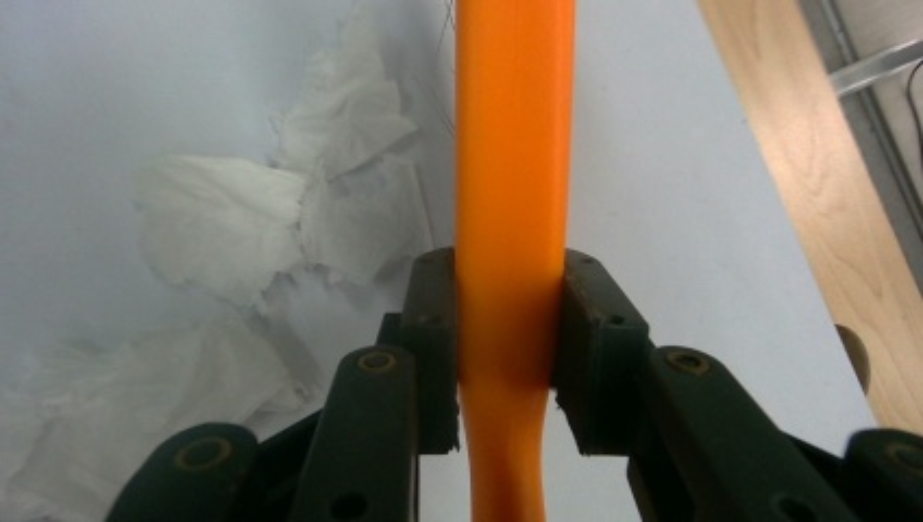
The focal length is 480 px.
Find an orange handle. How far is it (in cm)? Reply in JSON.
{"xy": [514, 48], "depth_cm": 8.1}
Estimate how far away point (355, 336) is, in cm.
15.6
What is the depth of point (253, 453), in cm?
5.8
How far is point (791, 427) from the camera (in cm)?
21.6
